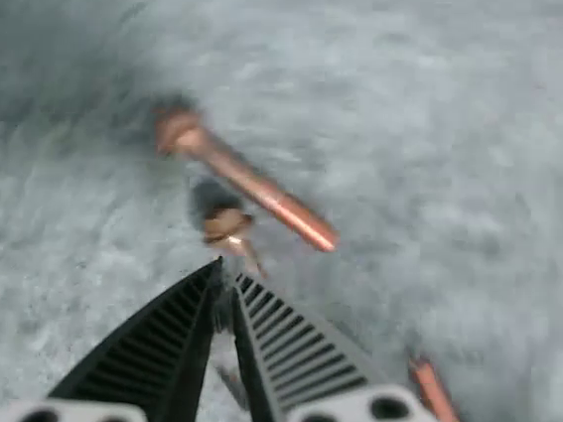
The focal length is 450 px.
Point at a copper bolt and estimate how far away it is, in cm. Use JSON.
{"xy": [182, 134], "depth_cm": 15.5}
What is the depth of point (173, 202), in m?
0.17
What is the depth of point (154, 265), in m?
0.17
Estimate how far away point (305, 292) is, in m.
0.17
